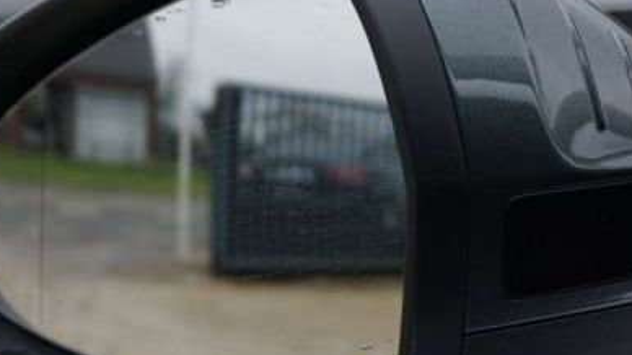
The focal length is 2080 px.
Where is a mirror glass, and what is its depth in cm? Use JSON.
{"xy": [209, 197], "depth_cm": 59.9}
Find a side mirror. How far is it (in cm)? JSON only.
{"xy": [315, 196], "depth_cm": 56.9}
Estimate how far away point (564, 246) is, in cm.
54.1
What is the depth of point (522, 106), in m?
0.533
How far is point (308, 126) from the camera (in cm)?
58.5
